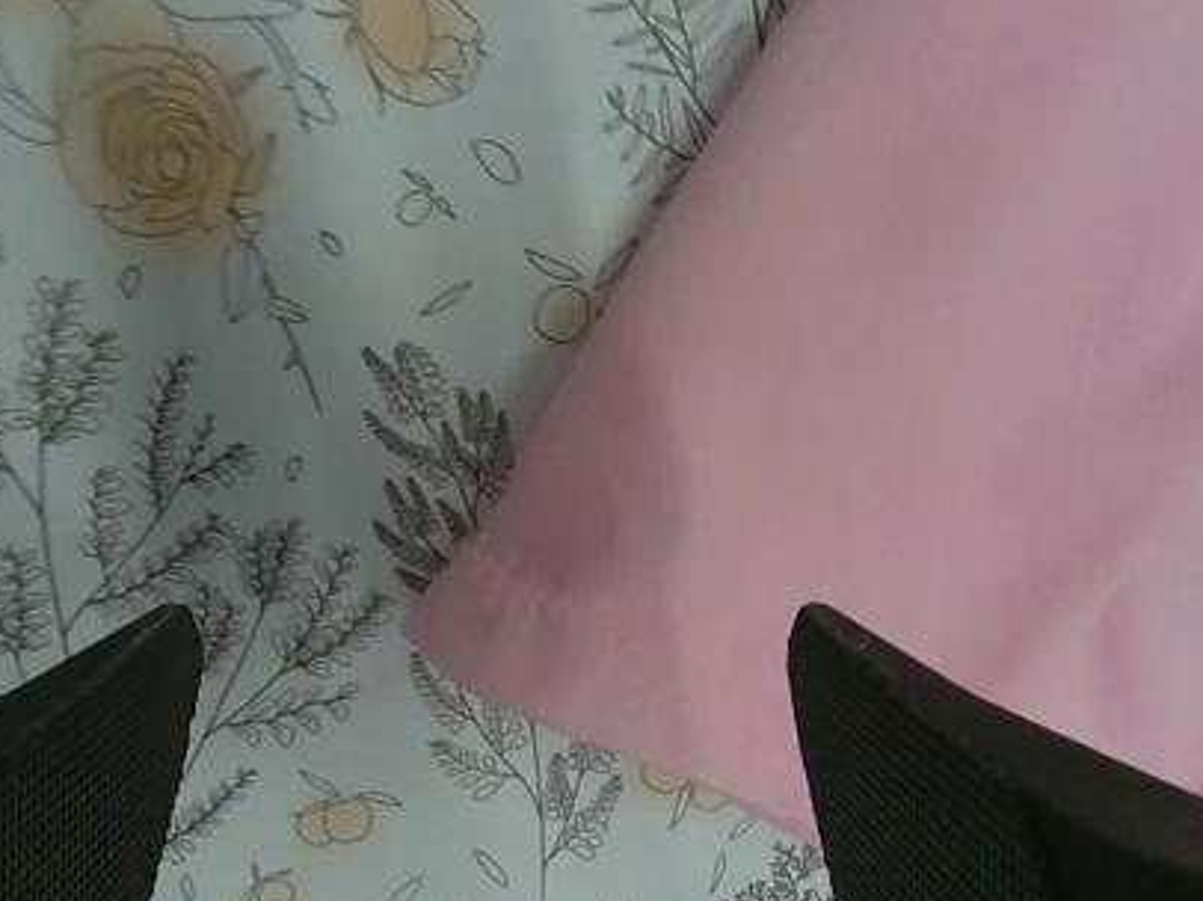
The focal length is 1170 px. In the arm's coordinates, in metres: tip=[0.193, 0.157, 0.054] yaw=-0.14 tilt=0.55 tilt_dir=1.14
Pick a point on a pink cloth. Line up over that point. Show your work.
Pink cloth: at (1023, 345)
Spot straight below the gripper: (447, 503)
Error right in the image ≈ 0.097 m
Error up in the image ≈ 0.023 m
Image right, in the arm's axes = (cos(yaw), sin(yaw)) = (cos(-0.14), sin(-0.14)) = (0.990, -0.140)
Image up, in the arm's axes = (-sin(yaw), cos(yaw)) = (0.140, 0.990)
Move = error right × image right + error up × image up = 0.097 × (0.990, -0.140) + 0.023 × (0.140, 0.990) = (0.099, 0.009) m
New position = tip + move = (0.193, 0.157) + (0.099, 0.009) = (0.292, 0.166) m
Length of the move = √(0.099² + 0.009²) = 0.099 m
Lined up before the move (within 0.02 m)? 0.099 ≥ 0.02, so no
